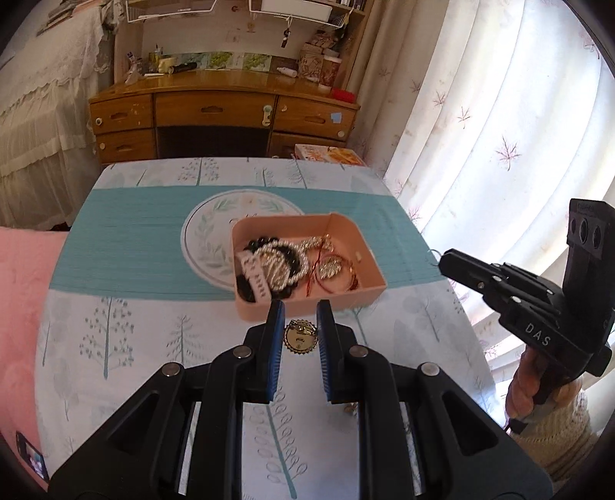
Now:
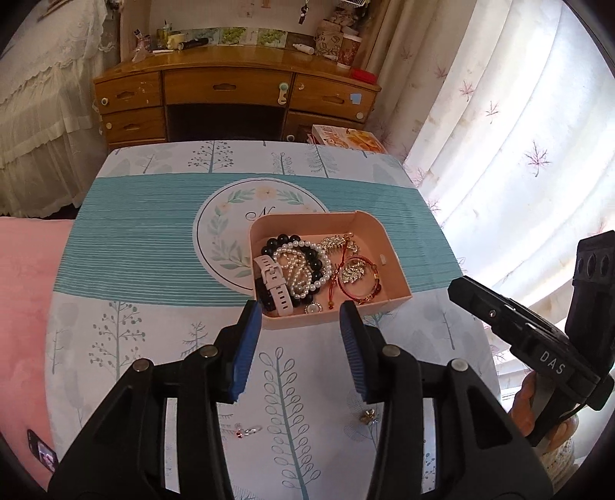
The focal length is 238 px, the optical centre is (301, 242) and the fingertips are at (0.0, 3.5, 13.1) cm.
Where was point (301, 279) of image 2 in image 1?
[280, 275]
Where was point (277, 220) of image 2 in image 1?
[257, 222]
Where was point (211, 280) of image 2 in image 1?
[196, 277]
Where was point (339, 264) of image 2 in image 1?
[316, 261]
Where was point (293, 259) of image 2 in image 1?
[272, 257]
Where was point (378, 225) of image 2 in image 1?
[353, 226]
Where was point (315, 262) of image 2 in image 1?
[293, 260]
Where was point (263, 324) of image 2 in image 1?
[243, 315]
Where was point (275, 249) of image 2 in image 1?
[256, 249]
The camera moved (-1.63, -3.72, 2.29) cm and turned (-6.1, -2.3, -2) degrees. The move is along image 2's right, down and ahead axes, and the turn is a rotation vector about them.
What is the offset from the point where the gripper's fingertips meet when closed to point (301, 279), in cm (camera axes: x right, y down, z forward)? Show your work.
Match in image 1: (280, 275)
Lens distortion: small
With the camera's turn undone = (280, 275) rotated by (6.1, 2.3, 2) degrees = (289, 249)
Parallax in y = 249 - 279 = -30 px
Pixels from centre = 249 - 242 = 7 px
Depth = (focal length * move down - pixels from centre * move ahead) / parallax = (238 * (-3.72) - 7 * 2.29) / (-30) = (-885.36 - 16.03) / (-30) = -901.39 / (-30) = 30.0 cm
Right of the camera = (x - centre x) * depth / focal length = (301 - 301) * 30.0 / 238 = 0.0 cm
Down from the camera = (y - centre y) * depth / focal length = (279 - 242) * 30.0 / 238 = 4.7 cm
From the fingertips = (right, down, depth) - fingertips = (0.0, 4.7, 30.0) - (0.0, 3.5, 13.1) = (0.0, 1.2, 16.9) cm
Between the fingers? no
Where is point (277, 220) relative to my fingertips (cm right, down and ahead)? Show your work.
Match in image 1: (257, 222)
Lens distortion: small
With the camera's turn undone = (257, 222) rotated by (6.1, 2.3, 2) degrees = (267, 195)
Parallax in y = 195 - 220 = -25 px
Pixels from centre = 195 - 242 = -47 px
Depth = (focal length * move down - pixels from centre * move ahead) / parallax = (238 * (-3.72) - (-47) * 2.29) / (-25) = (-885.36 - (-107.63)) / (-25) = -777.73 / (-25) = 31.1 cm
Right of the camera = (x - centre x) * depth / focal length = (277 - 301) * 31.1 / 238 = -3.1 cm
Down from the camera = (y - centre y) * depth / focal length = (220 - 242) * 31.1 / 238 = -2.9 cm
From the fingertips = (right, down, depth) - fingertips = (-3.1, -2.9, 31.1) - (0.0, 3.5, 13.1) = (-3.1, -6.4, 18.0) cm
Between the fingers? no
